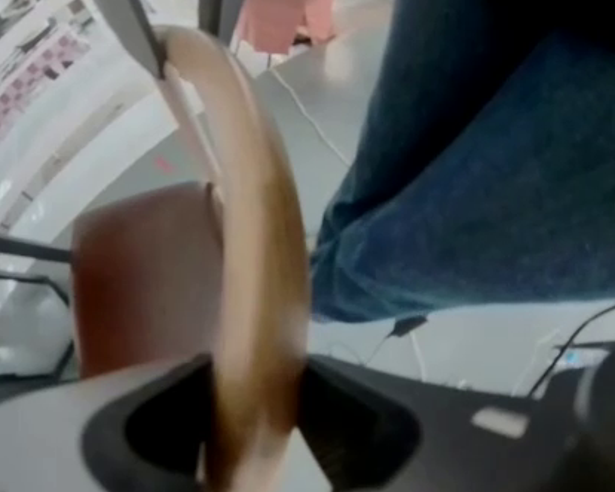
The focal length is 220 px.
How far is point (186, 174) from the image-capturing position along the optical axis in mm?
794

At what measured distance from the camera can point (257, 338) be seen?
0.07 metres

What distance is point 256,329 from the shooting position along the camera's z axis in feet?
0.22

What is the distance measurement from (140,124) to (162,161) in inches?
21.97

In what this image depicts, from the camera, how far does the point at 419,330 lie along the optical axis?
0.77 meters

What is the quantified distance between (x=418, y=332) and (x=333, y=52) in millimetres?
1501

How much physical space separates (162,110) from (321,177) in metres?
1.08

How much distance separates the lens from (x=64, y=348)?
1.754ft

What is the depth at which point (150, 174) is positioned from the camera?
0.78 metres

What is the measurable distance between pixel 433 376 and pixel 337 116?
1.13 m

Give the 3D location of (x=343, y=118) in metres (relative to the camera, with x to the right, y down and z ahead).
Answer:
(0.192, -0.590, 0.981)

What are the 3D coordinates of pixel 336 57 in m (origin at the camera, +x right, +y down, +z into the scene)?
(0.232, -1.098, 1.109)

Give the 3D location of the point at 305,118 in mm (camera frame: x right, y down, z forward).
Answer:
(12, -595, 970)

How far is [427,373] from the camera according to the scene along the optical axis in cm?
72.9

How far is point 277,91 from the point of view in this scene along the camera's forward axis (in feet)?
3.29

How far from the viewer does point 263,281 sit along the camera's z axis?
70 millimetres

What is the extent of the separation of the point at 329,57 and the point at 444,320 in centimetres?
143.6

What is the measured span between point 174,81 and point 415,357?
940 mm
